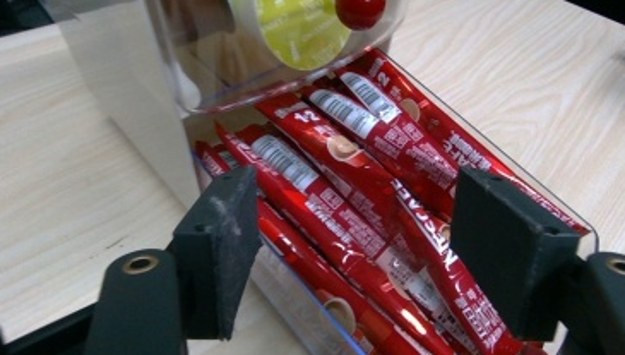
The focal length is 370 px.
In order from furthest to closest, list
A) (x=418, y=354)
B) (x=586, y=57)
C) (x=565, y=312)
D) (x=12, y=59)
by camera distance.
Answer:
(x=586, y=57), (x=12, y=59), (x=418, y=354), (x=565, y=312)

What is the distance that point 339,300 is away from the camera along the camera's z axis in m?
0.129

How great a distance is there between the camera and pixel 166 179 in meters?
0.208

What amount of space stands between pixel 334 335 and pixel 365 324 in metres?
0.014

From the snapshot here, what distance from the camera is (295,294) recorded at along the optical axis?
0.142 metres

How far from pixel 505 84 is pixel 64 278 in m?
0.368

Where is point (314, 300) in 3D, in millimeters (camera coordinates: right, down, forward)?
(1, 43, 132)

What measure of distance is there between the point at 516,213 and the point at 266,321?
0.149 metres

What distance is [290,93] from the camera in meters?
0.179

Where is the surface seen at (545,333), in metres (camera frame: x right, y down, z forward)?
(0.047, 0.031, 0.073)

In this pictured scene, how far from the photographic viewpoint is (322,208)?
16.1 centimetres

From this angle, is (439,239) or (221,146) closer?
(439,239)

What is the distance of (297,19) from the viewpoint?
0.444 ft

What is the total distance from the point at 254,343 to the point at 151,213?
0.100 meters

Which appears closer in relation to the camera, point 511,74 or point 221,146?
point 221,146

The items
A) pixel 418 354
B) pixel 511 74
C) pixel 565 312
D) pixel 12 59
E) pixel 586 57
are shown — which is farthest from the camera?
pixel 586 57

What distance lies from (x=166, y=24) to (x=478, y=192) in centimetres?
9.9

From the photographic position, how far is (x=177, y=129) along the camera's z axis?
0.141 m

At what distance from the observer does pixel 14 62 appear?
0.308m

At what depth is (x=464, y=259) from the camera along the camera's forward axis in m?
0.095

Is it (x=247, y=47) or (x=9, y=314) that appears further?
(x=9, y=314)

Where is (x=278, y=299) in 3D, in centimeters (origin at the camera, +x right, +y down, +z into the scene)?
(-1.5, 5.5, 17.0)
